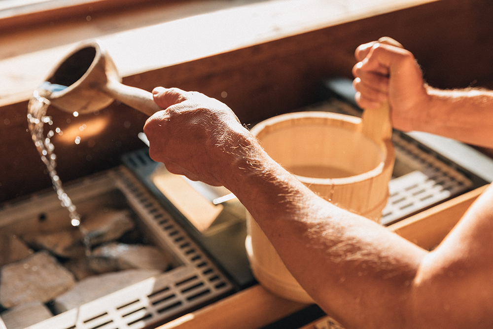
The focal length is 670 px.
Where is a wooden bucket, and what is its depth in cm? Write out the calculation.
Position in the image: (324, 174)
Edges: (263, 285), (353, 116)
Apparent size = √((353 − 263)² + (285 − 116)²) = 191 px
Real size ≈ 28.2 cm
Distance from the camera = focal length × real size / apparent size = 670 × 28.2 / 191 = 98.9 cm
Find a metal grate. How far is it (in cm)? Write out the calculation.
Position in the image: (412, 172)
Edges: (322, 102), (446, 199)
Apparent size = √((446 − 322)² + (199 − 102)²) = 157 px
Real size ≈ 28.0 cm
Distance from the camera = focal length × real size / apparent size = 670 × 28.0 / 157 = 119.5 cm
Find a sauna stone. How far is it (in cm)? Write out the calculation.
Position in the image: (98, 288)
Edges: (53, 305), (157, 270)
Apparent size = √((157 − 53)² + (305 − 270)²) = 110 px
Real size ≈ 17.7 cm
Distance from the camera = focal length × real size / apparent size = 670 × 17.7 / 110 = 107.8 cm
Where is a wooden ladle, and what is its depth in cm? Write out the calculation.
Position in the image: (93, 83)
Edges: (52, 71), (161, 109)
Apparent size = √((161 − 52)² + (109 − 71)²) = 115 px
Real size ≈ 17.4 cm
Distance from the camera = focal length × real size / apparent size = 670 × 17.4 / 115 = 101.4 cm
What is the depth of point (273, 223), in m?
0.758
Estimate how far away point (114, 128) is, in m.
1.284
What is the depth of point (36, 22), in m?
1.476
